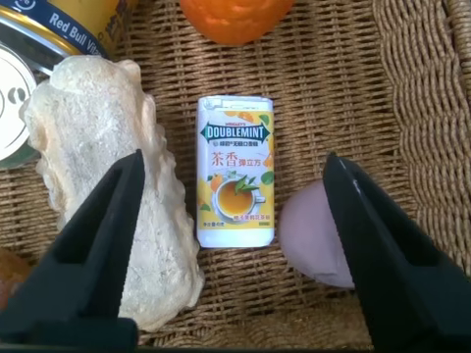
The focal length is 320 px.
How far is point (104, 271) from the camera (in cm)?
7.7
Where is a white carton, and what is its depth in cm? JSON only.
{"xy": [235, 169], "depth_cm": 16.4}
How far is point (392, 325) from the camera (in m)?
0.077
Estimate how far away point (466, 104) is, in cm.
17.8
